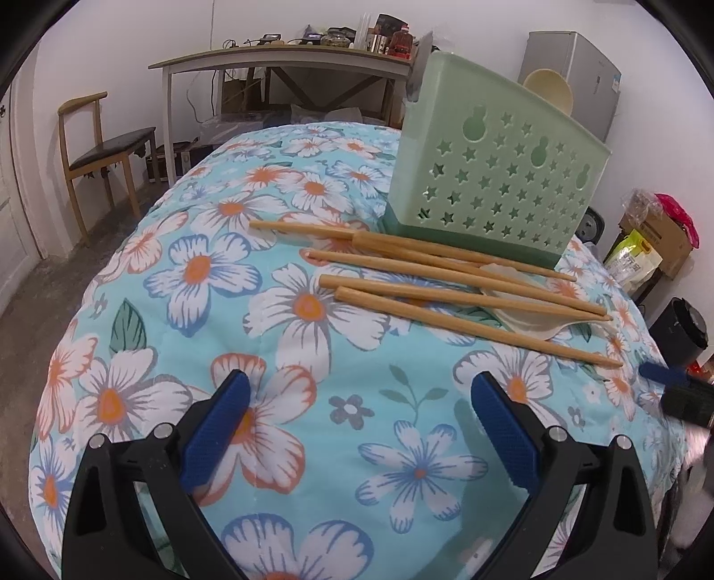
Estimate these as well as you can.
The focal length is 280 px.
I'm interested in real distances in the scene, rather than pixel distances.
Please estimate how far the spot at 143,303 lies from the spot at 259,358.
7.3 cm
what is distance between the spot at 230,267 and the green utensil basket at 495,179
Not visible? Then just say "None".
17.7 cm
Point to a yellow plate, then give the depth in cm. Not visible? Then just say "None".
None
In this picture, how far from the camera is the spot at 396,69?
65.9 cm
